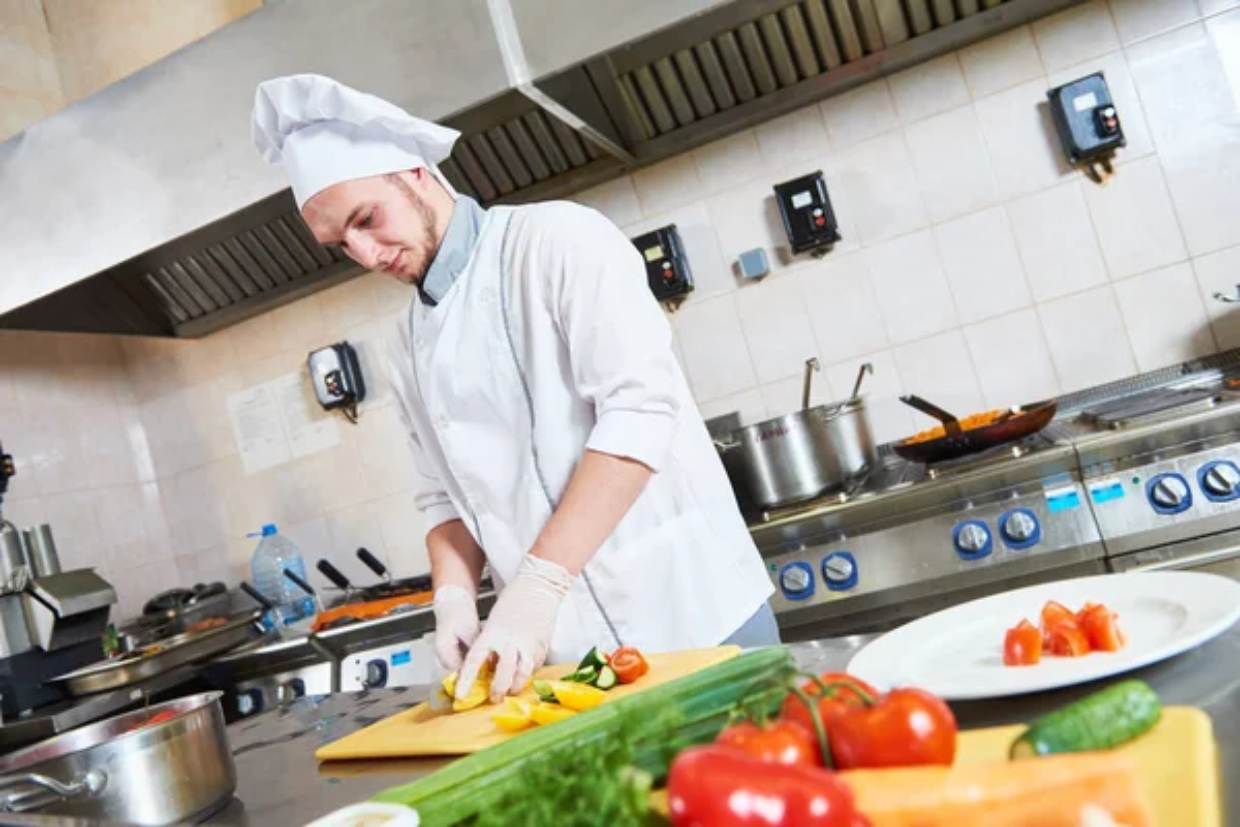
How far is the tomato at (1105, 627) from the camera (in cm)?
78.1
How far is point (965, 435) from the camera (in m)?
2.031
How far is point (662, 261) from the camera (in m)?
2.727
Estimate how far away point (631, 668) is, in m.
1.054
